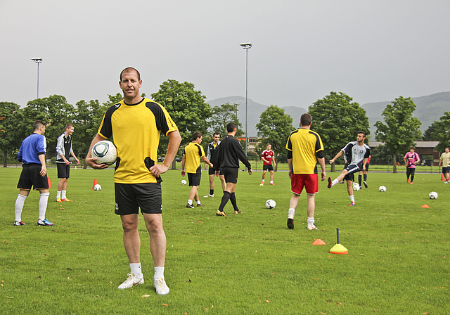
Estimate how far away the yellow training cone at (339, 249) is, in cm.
581.6
